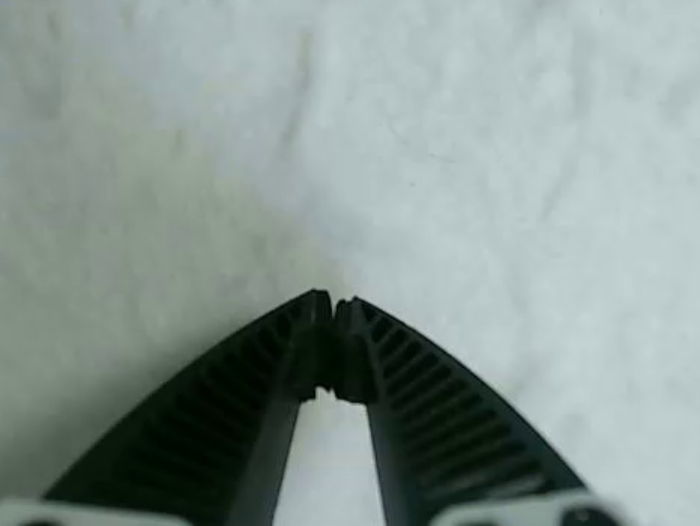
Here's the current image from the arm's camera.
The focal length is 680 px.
[request] how far is the spot at (x=208, y=254) from the spot at (x=579, y=111) in real life
[reply] Approx. 0.082 meters
[request] What is the depth value of the spot at (x=691, y=438)?
[reply] Approx. 0.141 meters
[request] i need the depth for the spot at (x=304, y=323)
[reply] Approx. 0.119 meters
[request] What's the camera depth reading for the spot at (x=509, y=370)?
[reply] Approx. 0.137 meters
[request] distance from camera to the spot at (x=41, y=223)?
[reply] Approx. 0.129 meters
[request] Camera distance of the spot at (x=358, y=161)?
[reply] Approx. 0.135 meters
[request] I'd like the distance from the camera to the spot at (x=208, y=254).
[reply] Approx. 0.132 meters
